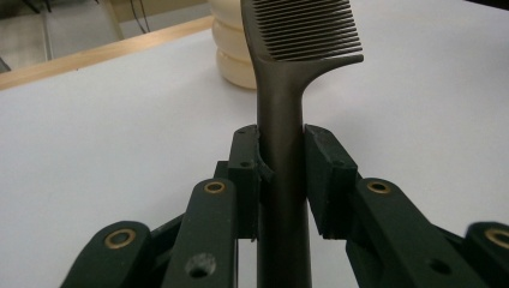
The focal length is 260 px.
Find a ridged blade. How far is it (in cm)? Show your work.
Pixel: (306, 27)
Edges: (258, 30), (355, 30)
Apparent size = 355 - 258 = 97 px
Actual size: about 3.8 cm
Depth = focal length * actual size / apparent size = 260 * 3.8 / 97 = 10.2 cm
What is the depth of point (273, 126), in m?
0.094
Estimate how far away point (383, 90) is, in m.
0.285
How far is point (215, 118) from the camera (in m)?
0.260
